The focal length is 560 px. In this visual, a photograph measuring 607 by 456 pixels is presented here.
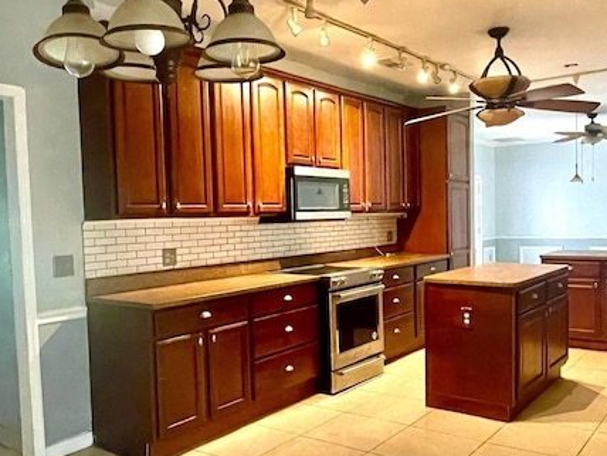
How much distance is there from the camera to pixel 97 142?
340cm

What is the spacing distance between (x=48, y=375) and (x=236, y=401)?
42.8 inches

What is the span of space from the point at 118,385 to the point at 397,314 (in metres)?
2.65

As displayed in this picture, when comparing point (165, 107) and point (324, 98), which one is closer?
point (165, 107)

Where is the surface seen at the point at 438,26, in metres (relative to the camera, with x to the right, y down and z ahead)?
(0.96, -1.42, 3.93)

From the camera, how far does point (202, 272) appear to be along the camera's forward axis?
13.7ft

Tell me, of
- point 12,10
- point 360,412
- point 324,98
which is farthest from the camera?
point 324,98

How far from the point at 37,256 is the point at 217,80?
5.65ft

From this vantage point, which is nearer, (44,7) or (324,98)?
(44,7)

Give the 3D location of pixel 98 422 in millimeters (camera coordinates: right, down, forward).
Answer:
(-1222, 1167, 3431)

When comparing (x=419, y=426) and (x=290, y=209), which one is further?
(x=290, y=209)

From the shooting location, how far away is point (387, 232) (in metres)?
6.26

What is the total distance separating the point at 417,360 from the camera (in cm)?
513

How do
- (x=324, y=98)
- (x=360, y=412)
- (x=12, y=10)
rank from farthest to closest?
1. (x=324, y=98)
2. (x=360, y=412)
3. (x=12, y=10)

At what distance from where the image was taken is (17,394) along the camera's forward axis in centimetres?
342

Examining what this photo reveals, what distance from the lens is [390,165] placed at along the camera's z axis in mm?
5753

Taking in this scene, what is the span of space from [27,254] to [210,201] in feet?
3.83

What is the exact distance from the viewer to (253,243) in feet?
15.2

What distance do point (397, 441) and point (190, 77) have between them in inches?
105

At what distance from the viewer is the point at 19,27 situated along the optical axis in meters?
3.19

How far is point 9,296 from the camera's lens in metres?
3.46

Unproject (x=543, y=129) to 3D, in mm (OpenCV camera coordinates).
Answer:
(3781, -1537, 8610)

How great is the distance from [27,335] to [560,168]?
898cm
